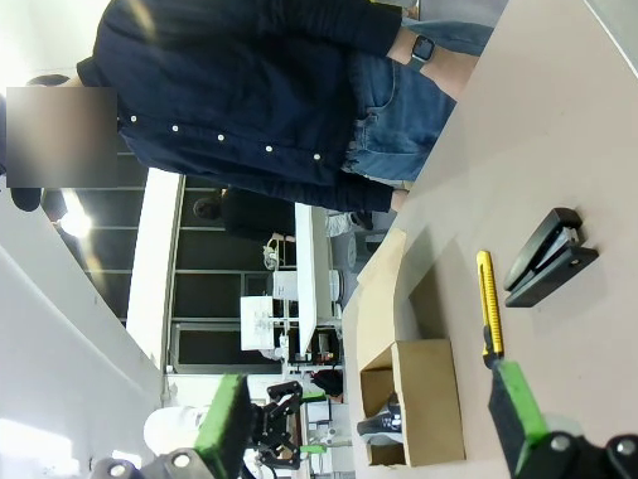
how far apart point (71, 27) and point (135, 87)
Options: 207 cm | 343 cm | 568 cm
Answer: 343 cm
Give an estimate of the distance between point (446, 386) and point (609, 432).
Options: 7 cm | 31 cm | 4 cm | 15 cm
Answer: 31 cm
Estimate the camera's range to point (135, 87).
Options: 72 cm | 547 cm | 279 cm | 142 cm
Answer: 72 cm
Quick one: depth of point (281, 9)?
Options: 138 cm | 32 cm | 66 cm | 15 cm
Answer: 66 cm
